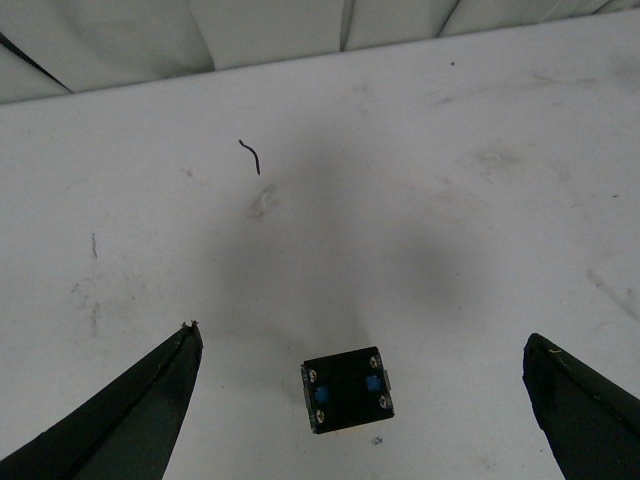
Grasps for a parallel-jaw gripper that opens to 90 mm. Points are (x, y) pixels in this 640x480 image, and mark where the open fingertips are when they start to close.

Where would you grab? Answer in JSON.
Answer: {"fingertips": [[285, 403], [403, 378]]}

